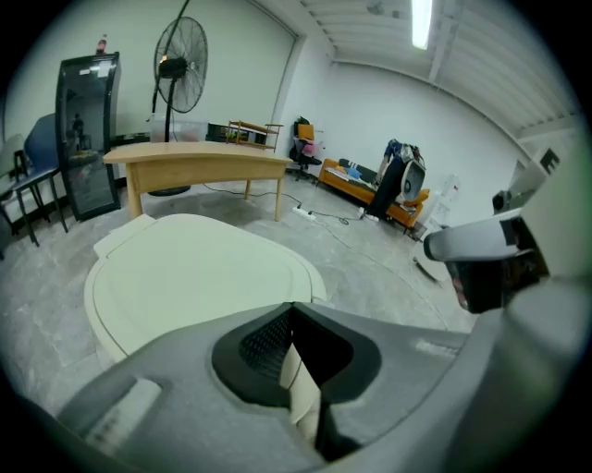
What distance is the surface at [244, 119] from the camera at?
Roughly 5.3 ft

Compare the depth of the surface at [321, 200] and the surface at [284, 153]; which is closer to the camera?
The surface at [321, 200]

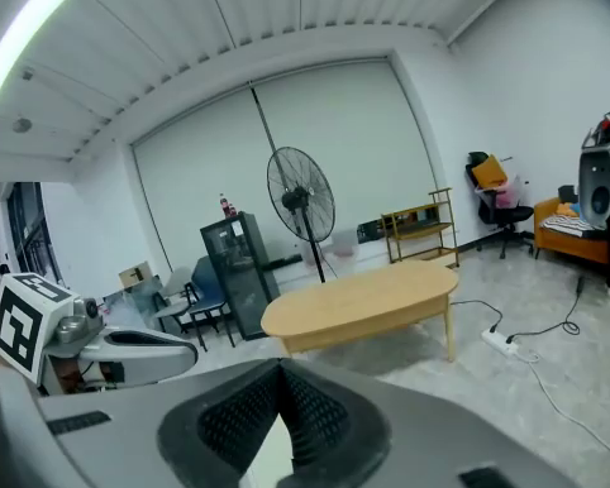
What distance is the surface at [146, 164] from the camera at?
Roughly 6.4 ft

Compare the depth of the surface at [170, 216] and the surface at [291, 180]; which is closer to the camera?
The surface at [291, 180]

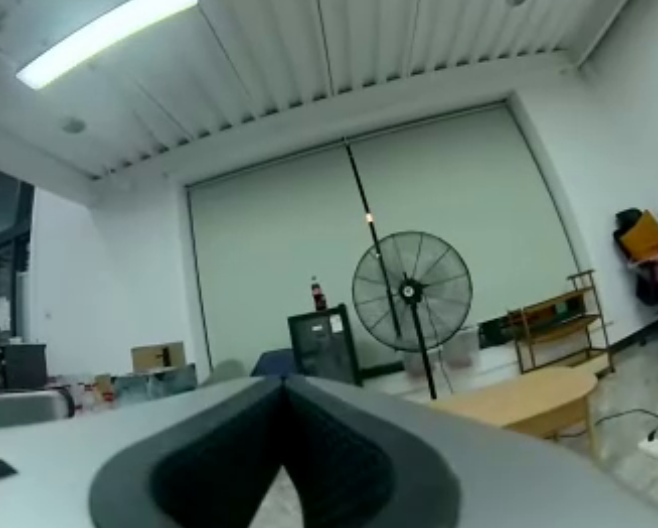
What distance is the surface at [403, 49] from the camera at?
Roughly 7.2 ft

